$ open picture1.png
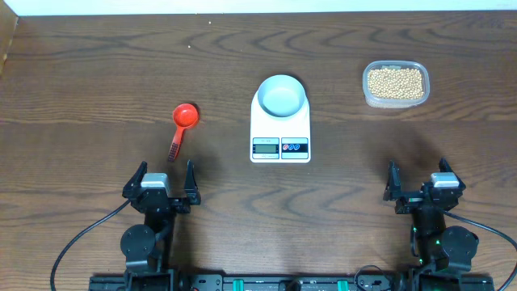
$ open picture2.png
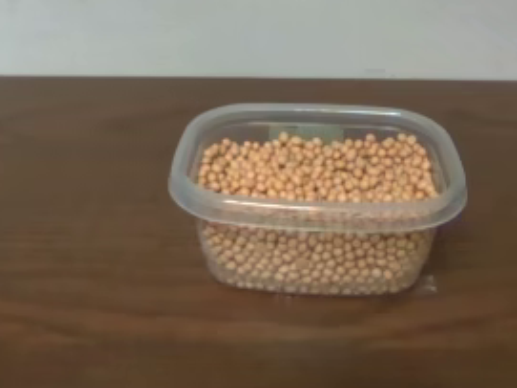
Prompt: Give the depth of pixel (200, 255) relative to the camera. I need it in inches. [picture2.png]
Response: 15.4 inches

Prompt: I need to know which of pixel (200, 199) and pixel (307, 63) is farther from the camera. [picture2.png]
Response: pixel (307, 63)

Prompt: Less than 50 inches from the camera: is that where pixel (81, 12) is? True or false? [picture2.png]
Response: true

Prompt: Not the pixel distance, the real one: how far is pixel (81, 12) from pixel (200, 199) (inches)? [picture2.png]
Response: 13.9 inches

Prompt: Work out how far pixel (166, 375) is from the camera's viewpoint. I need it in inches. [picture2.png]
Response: 12.3 inches

